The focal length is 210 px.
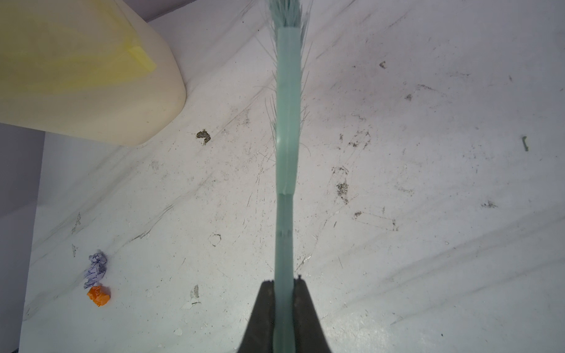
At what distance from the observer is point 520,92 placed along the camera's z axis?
0.763 feet

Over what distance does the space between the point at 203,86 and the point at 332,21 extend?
24.4cm

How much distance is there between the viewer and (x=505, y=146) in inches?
9.13

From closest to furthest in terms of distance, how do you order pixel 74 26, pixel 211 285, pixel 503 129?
pixel 74 26 → pixel 503 129 → pixel 211 285

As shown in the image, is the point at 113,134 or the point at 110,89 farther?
the point at 113,134

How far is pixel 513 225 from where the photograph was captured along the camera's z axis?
223 millimetres

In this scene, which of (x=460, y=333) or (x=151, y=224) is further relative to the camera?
(x=151, y=224)

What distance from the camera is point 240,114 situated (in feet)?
1.155

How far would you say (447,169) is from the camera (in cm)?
24.8

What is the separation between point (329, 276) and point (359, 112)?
0.212 meters

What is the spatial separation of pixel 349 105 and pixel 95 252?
0.561m

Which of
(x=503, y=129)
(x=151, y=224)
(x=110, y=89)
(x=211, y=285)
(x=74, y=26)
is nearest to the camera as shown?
(x=74, y=26)

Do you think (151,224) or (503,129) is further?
(151,224)

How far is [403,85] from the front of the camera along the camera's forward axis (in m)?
0.273

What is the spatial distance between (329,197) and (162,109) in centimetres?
31.5

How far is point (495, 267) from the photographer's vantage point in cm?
22.5

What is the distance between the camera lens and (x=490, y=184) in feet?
0.764

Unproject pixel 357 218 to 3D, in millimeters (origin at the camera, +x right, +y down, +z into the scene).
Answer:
(98, 51, 274)

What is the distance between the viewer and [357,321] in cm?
26.2

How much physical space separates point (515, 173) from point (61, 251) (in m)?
0.810

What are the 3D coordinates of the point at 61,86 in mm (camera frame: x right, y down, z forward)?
(-263, -101, 243)

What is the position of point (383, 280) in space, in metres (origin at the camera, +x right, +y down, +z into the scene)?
(0.124, 0.118, 0.257)

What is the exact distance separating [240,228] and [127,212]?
25.8 centimetres
